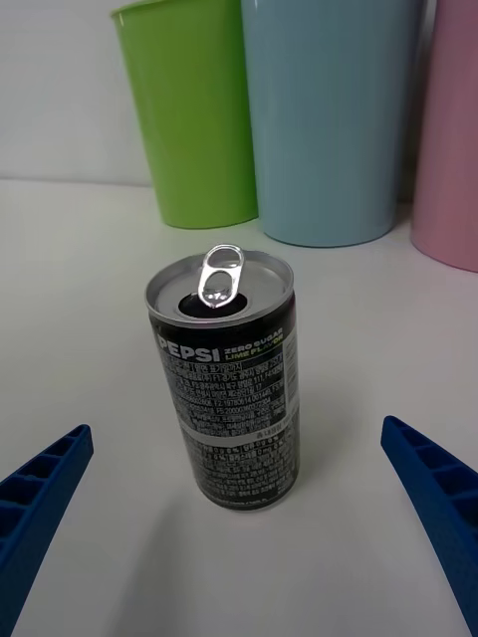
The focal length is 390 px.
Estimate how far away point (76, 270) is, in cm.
41.5
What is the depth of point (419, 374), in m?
0.230
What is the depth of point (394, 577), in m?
0.144
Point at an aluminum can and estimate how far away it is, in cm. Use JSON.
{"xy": [224, 373], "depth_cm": 12.7}
